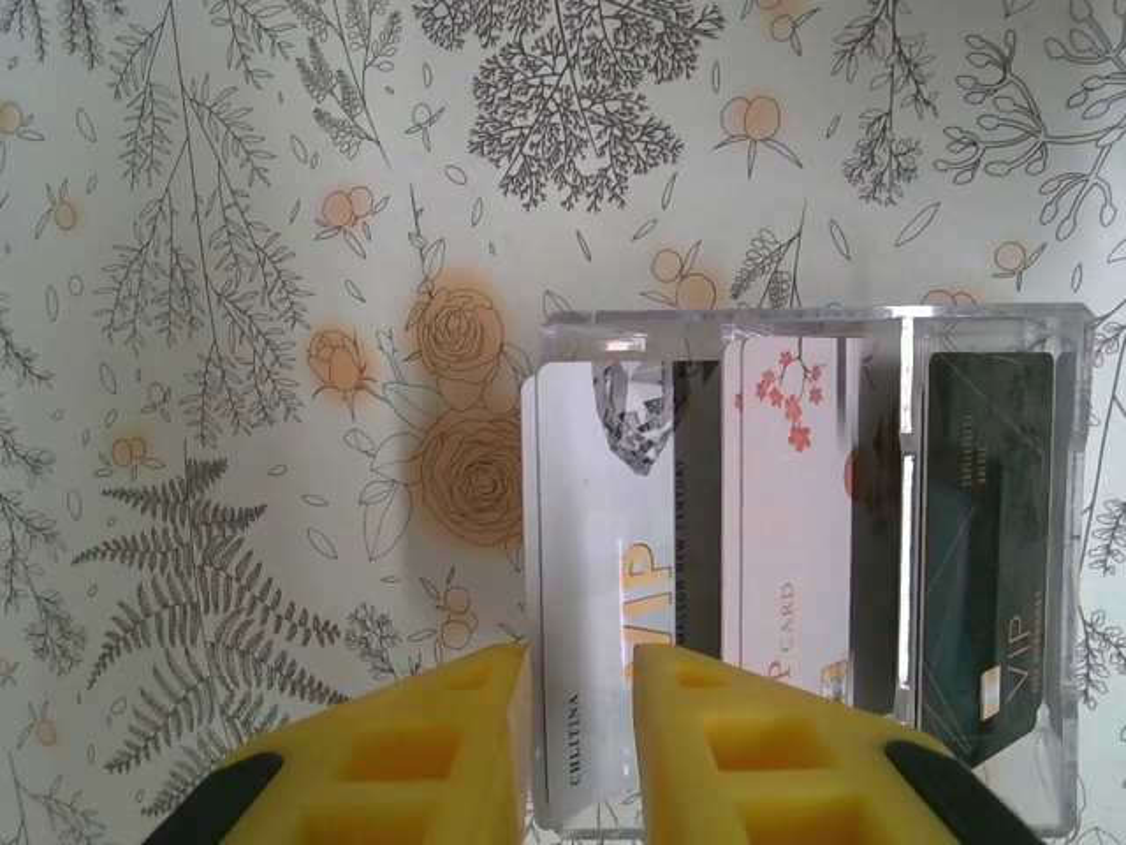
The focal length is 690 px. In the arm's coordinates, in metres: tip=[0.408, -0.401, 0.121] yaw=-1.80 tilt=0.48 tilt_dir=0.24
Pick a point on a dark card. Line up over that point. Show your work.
Dark card: at (987, 435)
Spot straight below the gripper: (630, 590)
Offset right in the picture ~ 0.071 m
Offset up in the picture ~ 0.029 m
Picture right, in the arm's axes = (cos(yaw), sin(yaw)) = (cos(-1.80), sin(-1.80)) = (-0.227, -0.974)
Picture up, in the arm's axes = (-sin(yaw), cos(yaw)) = (0.974, -0.227)
Move = offset right * picture right + offset up * picture up = 0.071 * (-0.227, -0.974) + 0.029 * (0.974, -0.227) = (0.012, -0.076) m
New position = tip + move = (0.408, -0.401) + (0.012, -0.076) = (0.420, -0.477) m
Distance to move = sqrt(0.012**2 + (-0.076)**2) = 0.077 m
Lined up before moving (within 0.02 m)? 0.077 >= 0.02, so no
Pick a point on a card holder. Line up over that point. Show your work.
Card holder: at (963, 467)
Spot straight below the gripper: (630, 590)
Offset right in the picture ~ 0.065 m
Offset up in the picture ~ 0.022 m
Picture right, in the arm's axes = (cos(yaw), sin(yaw)) = (cos(-1.80), sin(-1.80)) = (-0.227, -0.974)
Picture up, in the arm's axes = (-sin(yaw), cos(yaw)) = (0.974, -0.227)
Move = offset right * picture right + offset up * picture up = 0.065 * (-0.227, -0.974) + 0.022 * (0.974, -0.227) = (0.007, -0.068) m
New position = tip + move = (0.408, -0.401) + (0.007, -0.068) = (0.415, -0.469) m
Distance to move = sqrt(0.007**2 + (-0.068)**2) = 0.068 m
Lined up before moving (within 0.02 m)? 0.068 >= 0.02, so no
